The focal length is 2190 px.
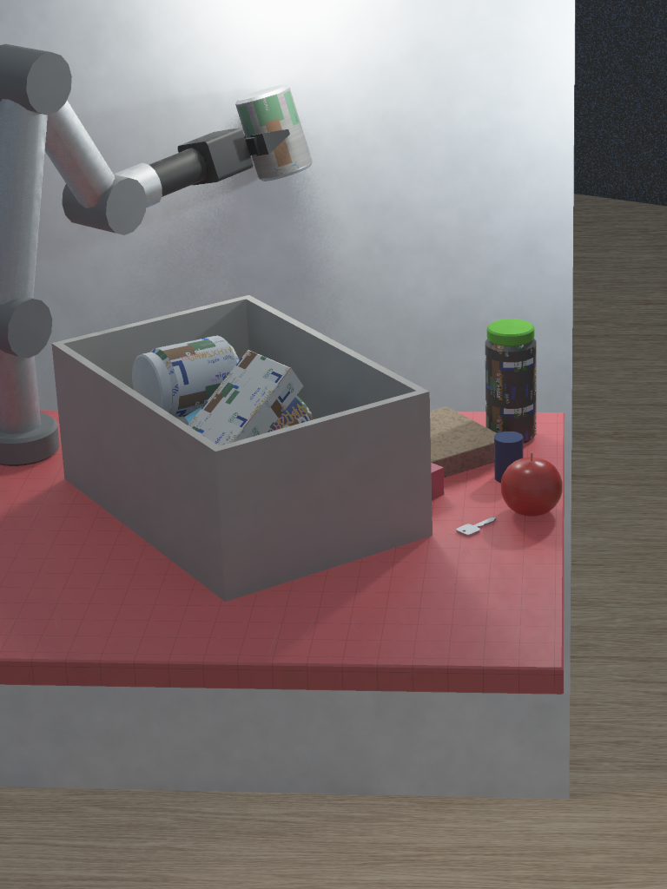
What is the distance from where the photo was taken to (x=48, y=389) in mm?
3091

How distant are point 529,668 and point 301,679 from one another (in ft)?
0.730

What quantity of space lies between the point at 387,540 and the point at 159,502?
0.815ft

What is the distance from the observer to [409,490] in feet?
7.700

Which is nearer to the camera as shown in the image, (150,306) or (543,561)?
(543,561)

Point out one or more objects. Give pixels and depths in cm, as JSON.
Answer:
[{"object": "cylinder", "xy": [506, 451], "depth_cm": 248.5}, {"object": "jar", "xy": [511, 378], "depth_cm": 255.8}]

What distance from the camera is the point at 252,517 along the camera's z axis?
7.368 ft

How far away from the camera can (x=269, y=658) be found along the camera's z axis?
215.0 cm

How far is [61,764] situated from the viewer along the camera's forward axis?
3344mm

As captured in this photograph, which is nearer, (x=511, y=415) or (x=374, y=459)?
(x=374, y=459)

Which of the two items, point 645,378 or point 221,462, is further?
point 645,378

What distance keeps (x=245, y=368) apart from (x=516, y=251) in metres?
0.726

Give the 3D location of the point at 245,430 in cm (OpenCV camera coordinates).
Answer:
(-9.2, -1.5, 227.8)

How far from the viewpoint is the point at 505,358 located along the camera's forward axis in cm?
255.0

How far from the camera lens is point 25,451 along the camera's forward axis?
8.492 ft

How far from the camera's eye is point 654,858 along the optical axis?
3133mm

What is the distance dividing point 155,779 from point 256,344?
98.1 cm

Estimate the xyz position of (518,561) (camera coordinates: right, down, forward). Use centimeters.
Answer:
(19.7, 12.4, 232.2)
